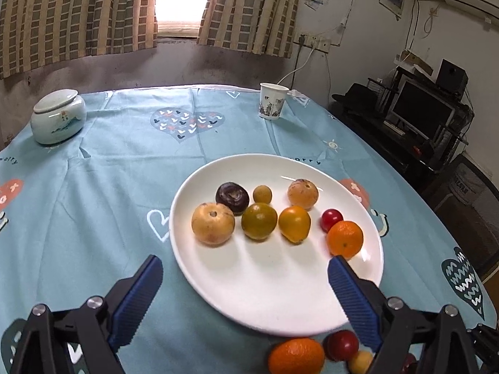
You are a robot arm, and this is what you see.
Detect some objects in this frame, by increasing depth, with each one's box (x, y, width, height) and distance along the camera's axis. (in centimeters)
red cherry tomato: [326, 330, 33, 31]; 15.4 cm
white plate: [169, 154, 214, 183]; 21.1 cm
yellow fruit: [191, 203, 44, 43]; 21.8 cm
orange fruit: [326, 221, 38, 39]; 23.0 cm
yellow fruit: [241, 203, 37, 37]; 23.3 cm
orange fruit: [278, 206, 33, 38]; 24.2 cm
red cherry tomato: [320, 209, 24, 24]; 26.7 cm
orange fruit: [288, 179, 31, 31]; 28.0 cm
yellow fruit: [253, 185, 19, 19]; 28.0 cm
paper cup: [259, 83, 30, 37]; 49.1 cm
computer monitor: [390, 80, 65, 61]; 100.6 cm

